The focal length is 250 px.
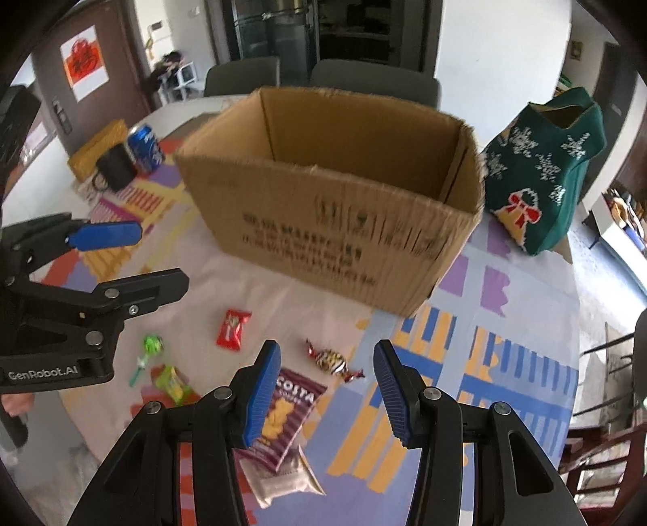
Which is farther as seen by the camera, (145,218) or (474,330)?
(145,218)

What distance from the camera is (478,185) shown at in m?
0.12

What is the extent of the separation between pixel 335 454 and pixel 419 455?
0.247 feet

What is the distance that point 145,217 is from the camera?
33.4 cm

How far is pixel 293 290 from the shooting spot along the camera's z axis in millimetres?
258

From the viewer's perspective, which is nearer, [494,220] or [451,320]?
[451,320]

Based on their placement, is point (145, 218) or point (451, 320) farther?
point (145, 218)

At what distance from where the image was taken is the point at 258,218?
0.18 m

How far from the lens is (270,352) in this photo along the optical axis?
0.334 ft

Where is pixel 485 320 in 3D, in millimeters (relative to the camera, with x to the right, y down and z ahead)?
(174, 46, 231)

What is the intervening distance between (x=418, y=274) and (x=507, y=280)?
0.615ft

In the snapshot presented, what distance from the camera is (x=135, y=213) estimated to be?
34.4 cm

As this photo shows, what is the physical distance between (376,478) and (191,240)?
1.139 feet

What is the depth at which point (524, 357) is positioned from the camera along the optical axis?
204 mm

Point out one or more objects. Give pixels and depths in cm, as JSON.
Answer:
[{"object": "Costa packet", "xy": [285, 421], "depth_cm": 17.6}, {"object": "striped wrapped candy", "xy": [333, 361], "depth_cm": 20.4}]

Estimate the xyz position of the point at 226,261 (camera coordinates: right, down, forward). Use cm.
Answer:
(-12.0, -2.0, 27.9)

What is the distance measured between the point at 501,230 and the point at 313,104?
11.84 inches

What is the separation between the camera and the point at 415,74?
0.44m
